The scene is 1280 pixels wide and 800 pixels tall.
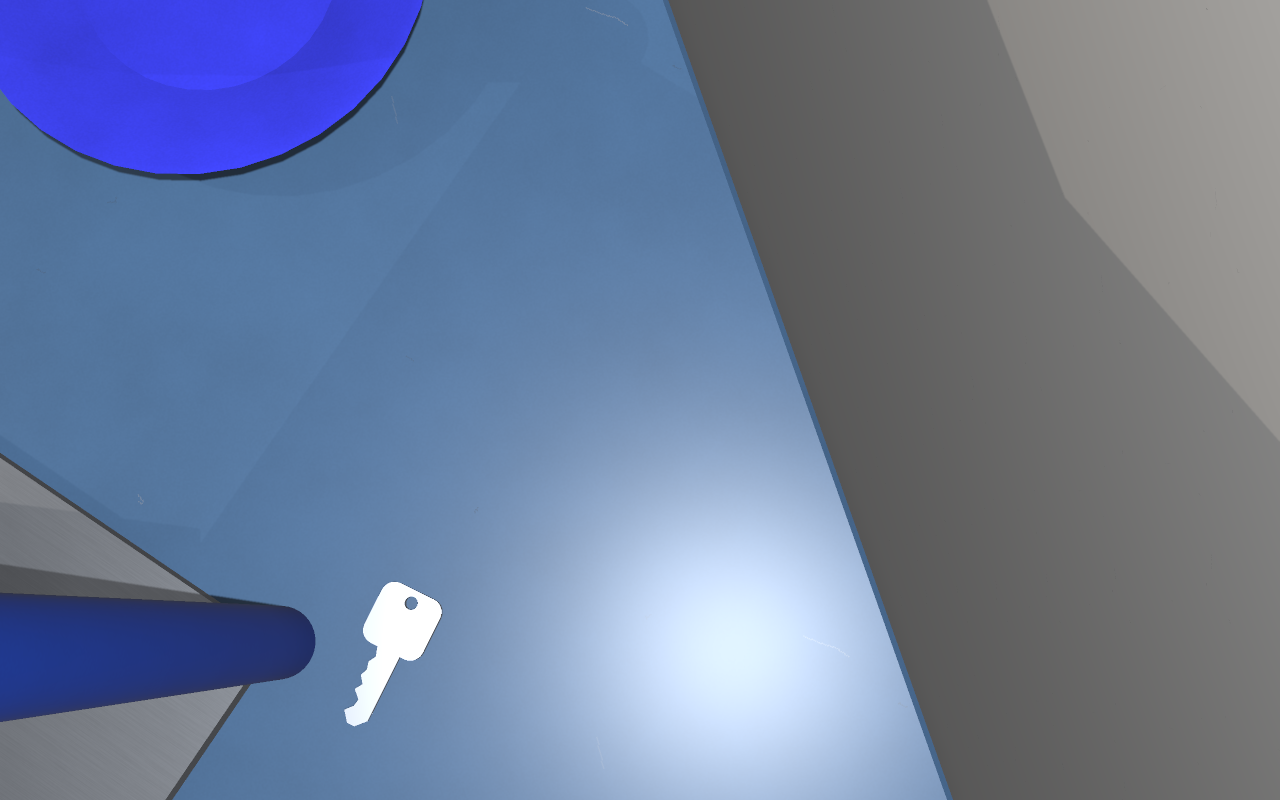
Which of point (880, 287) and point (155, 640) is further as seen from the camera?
point (880, 287)

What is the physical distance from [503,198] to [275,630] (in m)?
0.152

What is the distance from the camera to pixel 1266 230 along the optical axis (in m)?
0.411

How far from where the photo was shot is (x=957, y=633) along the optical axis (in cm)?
101.4

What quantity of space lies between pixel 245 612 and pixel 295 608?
0.201ft

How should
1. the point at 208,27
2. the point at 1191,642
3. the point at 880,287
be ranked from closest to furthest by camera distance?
the point at 208,27, the point at 1191,642, the point at 880,287

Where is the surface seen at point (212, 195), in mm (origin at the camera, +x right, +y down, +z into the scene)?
(-135, -65, 450)

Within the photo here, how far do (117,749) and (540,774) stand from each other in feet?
0.406

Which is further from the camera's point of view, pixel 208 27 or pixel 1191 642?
pixel 1191 642

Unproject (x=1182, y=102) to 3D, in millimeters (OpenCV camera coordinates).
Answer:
(166, -91, 435)

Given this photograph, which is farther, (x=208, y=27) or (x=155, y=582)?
(x=208, y=27)

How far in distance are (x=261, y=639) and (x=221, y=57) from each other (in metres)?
0.194

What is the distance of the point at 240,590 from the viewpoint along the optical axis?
43.1cm

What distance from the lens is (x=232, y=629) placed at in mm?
347

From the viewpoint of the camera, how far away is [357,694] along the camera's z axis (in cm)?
42.3

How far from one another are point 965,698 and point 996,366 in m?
0.428

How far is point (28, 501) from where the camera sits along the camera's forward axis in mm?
428

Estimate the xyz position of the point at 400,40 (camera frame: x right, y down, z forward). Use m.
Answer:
(-0.074, -0.111, 0.438)

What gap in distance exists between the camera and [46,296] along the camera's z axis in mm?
446

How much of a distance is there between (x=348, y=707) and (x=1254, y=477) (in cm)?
30.1

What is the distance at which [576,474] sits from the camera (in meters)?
0.436

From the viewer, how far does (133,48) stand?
0.454 m

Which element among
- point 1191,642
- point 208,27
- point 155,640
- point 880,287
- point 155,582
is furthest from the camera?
point 880,287
